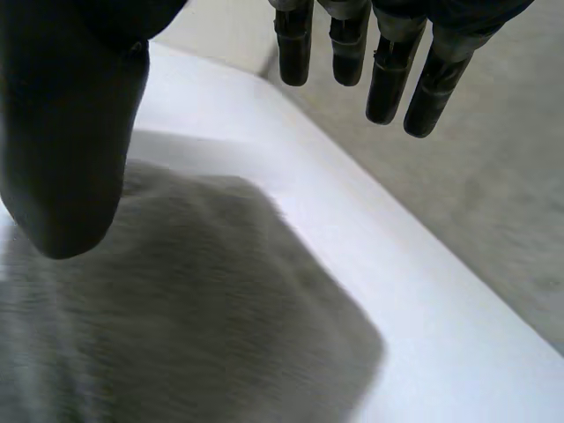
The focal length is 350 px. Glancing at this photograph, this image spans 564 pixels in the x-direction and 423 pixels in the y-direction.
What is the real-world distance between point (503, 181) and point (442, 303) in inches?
10.61

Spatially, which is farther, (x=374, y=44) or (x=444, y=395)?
(x=374, y=44)

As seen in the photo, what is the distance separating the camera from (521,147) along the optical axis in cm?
56.5

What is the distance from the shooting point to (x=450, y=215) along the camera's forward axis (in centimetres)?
64.2

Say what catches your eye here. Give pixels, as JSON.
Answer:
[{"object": "towel", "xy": [177, 308]}]

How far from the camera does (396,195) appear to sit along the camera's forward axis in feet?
2.324

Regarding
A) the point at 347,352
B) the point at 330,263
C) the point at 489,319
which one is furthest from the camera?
the point at 489,319

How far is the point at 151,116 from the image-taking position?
1.407 feet

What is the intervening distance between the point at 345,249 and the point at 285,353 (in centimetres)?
19.5

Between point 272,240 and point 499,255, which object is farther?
point 499,255

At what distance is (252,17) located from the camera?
0.781 metres

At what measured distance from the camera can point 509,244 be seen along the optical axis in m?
0.583

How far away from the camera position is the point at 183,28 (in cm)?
69.5

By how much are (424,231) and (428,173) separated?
0.372 feet

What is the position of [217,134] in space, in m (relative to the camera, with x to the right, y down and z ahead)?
(-0.087, -0.105, 0.491)

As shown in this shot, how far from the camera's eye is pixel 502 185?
0.585 metres

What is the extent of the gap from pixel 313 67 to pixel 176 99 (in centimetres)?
43.5

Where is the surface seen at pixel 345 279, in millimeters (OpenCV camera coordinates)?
(72, 77, 376)
